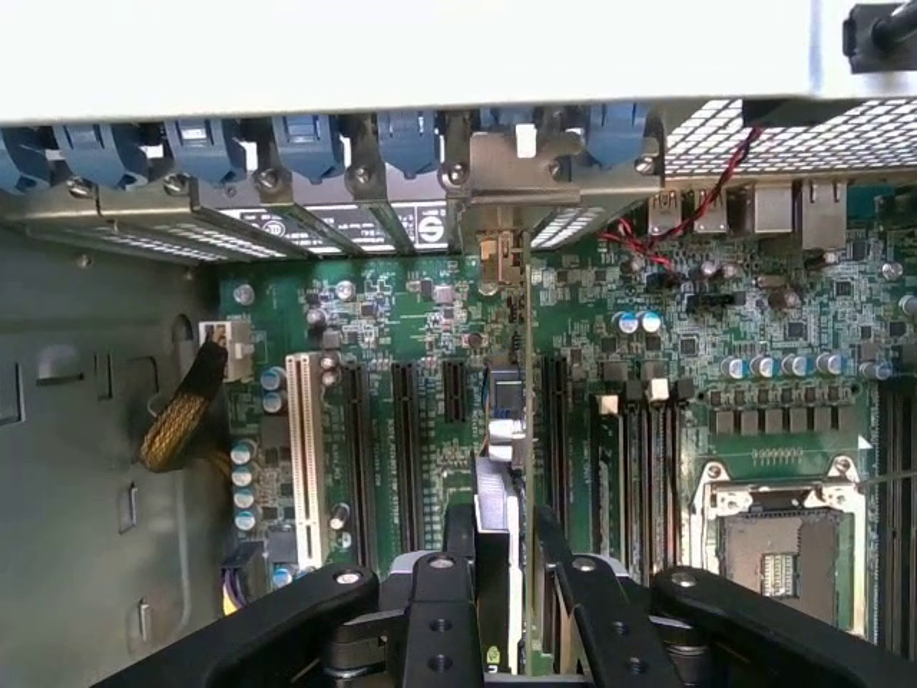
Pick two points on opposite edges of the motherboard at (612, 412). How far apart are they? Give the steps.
True span ~ 27.5 cm
Edges: (229, 412), (893, 412)
Span in the image = 893 - 229 = 664 px
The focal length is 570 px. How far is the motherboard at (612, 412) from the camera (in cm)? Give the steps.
Depth = focal length * true span / span in the image = 570 * 27.5 / 664 = 23.6 cm
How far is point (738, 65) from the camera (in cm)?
8.0
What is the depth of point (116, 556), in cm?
16.8
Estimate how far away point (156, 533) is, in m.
0.190
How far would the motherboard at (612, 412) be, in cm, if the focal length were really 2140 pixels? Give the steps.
Depth = focal length * true span / span in the image = 2140 * 27.5 / 664 = 88.6 cm
